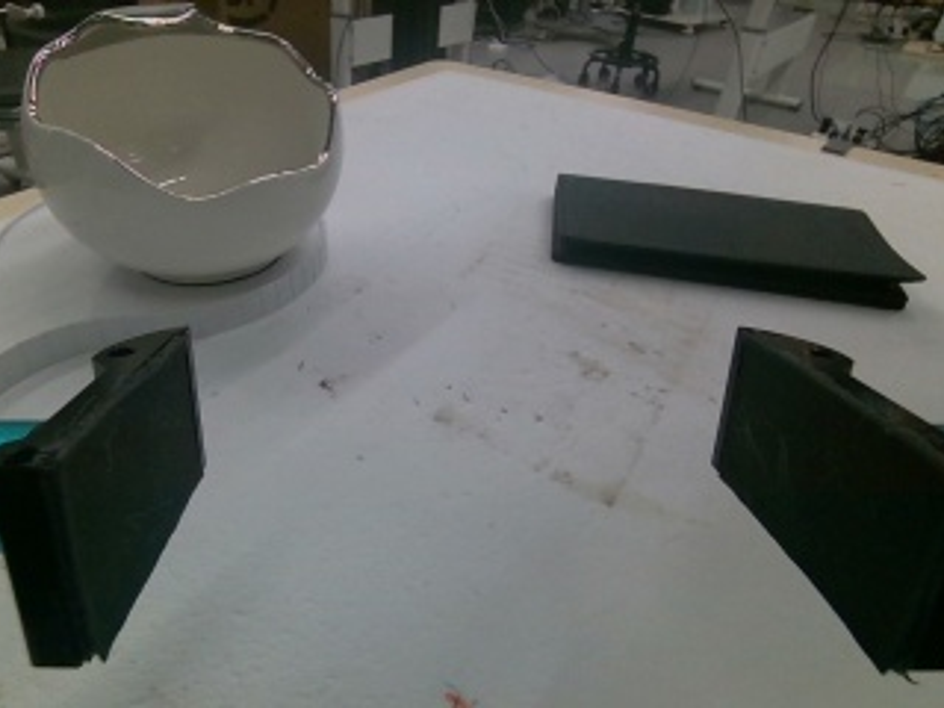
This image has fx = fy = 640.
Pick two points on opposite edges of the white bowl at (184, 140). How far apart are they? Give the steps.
Actual size: about 12.9 cm
Opposite edges: (24, 90), (330, 195)
Apparent size = sqrt((330 - 24)^2 + (195 - 90)^2) = 324 px
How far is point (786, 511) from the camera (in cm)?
8.6
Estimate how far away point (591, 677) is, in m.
0.174
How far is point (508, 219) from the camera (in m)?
0.404
